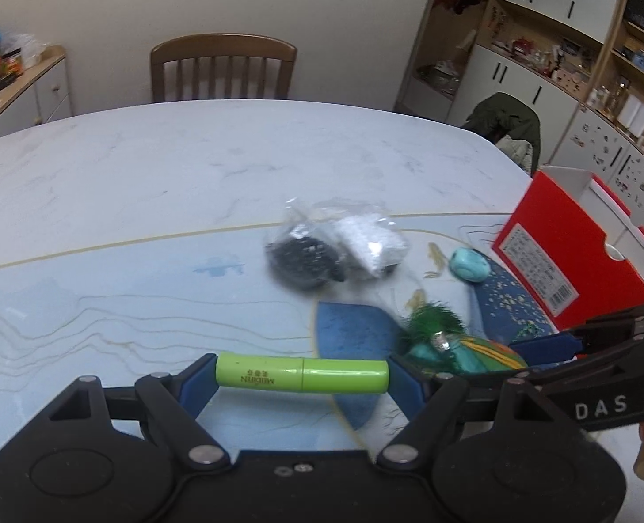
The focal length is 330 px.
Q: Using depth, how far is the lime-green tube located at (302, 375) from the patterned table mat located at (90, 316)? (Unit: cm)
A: 15.2 cm
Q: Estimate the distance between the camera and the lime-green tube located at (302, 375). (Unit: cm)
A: 13.9 cm
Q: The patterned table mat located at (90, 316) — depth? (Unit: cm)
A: 17.9 cm
